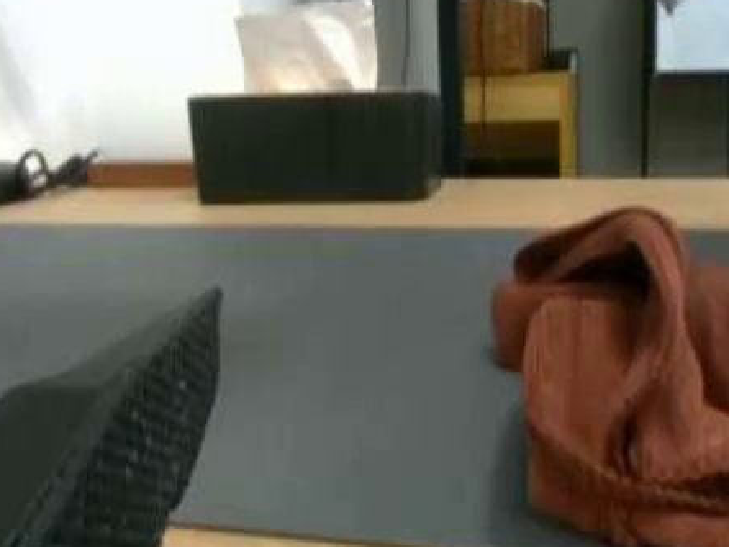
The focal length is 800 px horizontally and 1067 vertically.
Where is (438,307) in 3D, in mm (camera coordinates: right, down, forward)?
(47, 16, 487)

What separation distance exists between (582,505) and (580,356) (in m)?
0.04

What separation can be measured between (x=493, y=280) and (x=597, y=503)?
0.29m

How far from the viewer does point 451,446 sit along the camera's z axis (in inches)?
12.84

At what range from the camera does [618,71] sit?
8.428 feet

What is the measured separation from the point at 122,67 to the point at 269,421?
78.9cm

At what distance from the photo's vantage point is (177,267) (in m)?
0.60

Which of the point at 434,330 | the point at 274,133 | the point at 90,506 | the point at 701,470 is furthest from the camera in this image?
the point at 274,133

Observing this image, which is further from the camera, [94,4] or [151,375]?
[94,4]

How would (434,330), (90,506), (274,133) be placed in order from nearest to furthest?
(90,506), (434,330), (274,133)

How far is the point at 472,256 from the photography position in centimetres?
58.7

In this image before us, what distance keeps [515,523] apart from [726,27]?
2.22 meters

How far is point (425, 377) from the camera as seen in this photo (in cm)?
39.0

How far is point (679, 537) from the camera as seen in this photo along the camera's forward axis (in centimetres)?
23.4

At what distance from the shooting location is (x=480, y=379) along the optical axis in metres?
0.38

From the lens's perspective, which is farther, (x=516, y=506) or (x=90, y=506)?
(x=516, y=506)

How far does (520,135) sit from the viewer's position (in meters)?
2.40

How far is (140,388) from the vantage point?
0.321 ft

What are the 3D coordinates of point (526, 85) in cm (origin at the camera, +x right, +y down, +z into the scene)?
(48.6, -41.4, 232.0)

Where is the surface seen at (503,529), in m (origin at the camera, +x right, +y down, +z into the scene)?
(0.048, 0.066, 0.268)

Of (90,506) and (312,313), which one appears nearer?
(90,506)

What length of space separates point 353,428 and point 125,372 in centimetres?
25.5

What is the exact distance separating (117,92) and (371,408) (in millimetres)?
803
